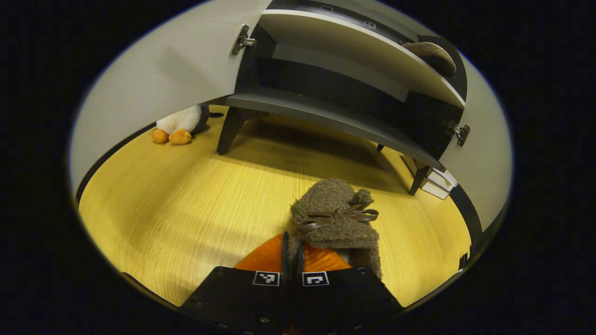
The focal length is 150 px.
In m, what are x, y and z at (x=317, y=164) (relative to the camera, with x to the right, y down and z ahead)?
(0.046, -0.011, 0.329)

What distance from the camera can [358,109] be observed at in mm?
476

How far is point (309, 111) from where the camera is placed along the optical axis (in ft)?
0.72

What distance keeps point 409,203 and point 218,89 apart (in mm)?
489

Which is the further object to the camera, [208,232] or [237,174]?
[237,174]

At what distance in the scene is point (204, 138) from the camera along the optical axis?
302 mm

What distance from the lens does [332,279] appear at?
0.06 metres

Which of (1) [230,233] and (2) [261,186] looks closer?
(1) [230,233]

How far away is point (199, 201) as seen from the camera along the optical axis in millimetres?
176

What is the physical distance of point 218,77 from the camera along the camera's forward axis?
0.479 feet

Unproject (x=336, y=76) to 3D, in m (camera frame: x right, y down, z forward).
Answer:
(0.135, -0.355, 0.396)

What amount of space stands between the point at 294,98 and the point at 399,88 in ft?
1.37

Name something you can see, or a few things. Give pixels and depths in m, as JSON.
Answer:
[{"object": "plush toy", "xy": [179, 125], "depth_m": 0.252}, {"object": "bow", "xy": [336, 214], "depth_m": 0.120}, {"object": "open shoe cabinet", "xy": [326, 116], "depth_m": 0.219}]

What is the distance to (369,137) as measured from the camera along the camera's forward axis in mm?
226

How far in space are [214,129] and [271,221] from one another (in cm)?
32.1

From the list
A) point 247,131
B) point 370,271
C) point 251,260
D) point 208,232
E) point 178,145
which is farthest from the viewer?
point 247,131

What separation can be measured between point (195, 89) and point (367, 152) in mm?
519

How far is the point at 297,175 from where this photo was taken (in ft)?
0.93
